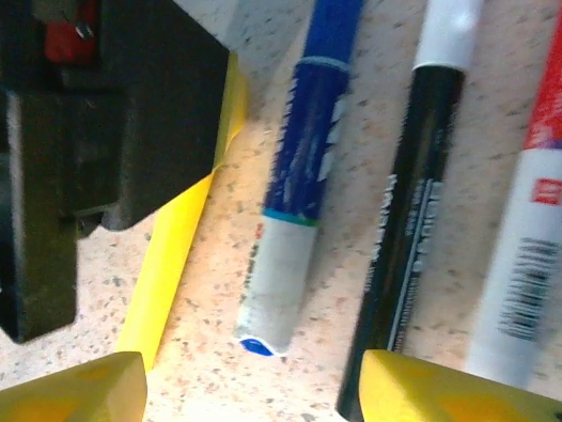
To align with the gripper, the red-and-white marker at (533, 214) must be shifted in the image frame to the left.
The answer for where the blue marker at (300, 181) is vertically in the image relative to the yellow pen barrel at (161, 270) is up.
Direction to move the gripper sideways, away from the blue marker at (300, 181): left.
